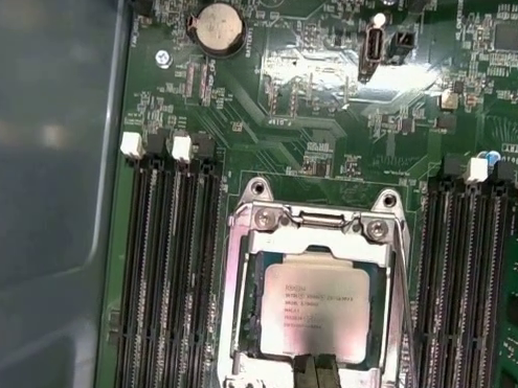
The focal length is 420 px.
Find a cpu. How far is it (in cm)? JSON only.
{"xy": [314, 307], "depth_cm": 17.0}
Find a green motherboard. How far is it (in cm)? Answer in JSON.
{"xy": [312, 83], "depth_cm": 17.9}
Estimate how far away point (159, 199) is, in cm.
17.7
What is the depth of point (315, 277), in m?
0.170
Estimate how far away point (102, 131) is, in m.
0.172
